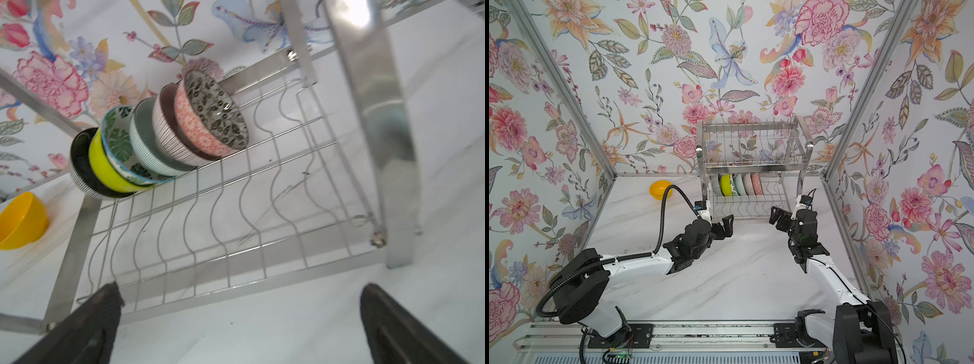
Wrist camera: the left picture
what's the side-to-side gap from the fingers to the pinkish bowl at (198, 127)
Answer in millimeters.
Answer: Should be 40 mm left.
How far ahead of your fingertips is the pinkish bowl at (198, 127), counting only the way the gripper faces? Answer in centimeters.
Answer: That'd be 20.1 cm.
